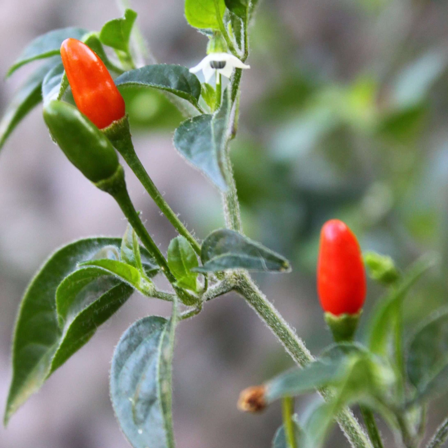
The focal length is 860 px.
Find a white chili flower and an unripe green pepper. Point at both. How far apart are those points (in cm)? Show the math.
White chili flower: at (218, 65), depth ≈ 13.1 cm
Unripe green pepper: at (81, 141), depth ≈ 12.1 cm
Offset across the image ≈ 2.3 cm
Depth offset = 13.1 - 12.1 = 1.0 cm
Straight-line distance = √(offset across the image² + depth offset²) = √(2.3² + 1.0²) = 2.5 cm
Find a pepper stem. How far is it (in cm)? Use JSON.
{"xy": [141, 173], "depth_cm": 13.2}
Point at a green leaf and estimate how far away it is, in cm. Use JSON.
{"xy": [43, 321], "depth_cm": 15.6}
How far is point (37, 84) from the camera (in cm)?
16.5
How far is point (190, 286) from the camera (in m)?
0.132
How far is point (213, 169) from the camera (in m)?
0.114
